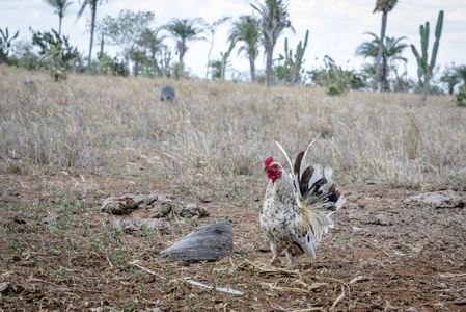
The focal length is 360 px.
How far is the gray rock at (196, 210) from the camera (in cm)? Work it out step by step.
Opposite edges: (179, 212), (210, 213)
True size ≈ 33.0 cm
Apparent size = √((210 - 179)² + (213 - 212)²) = 31 px
Distance = focal length · true size / apparent size = 360 · 33.0 / 31 = 383.2 cm
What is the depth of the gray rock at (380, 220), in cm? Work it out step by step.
Opposite edges: (365, 220), (392, 223)
True size ≈ 28.6 cm
Apparent size = √((392 - 365)² + (223 - 220)²) = 27 px
Distance = focal length · true size / apparent size = 360 · 28.6 / 27 = 381.3 cm
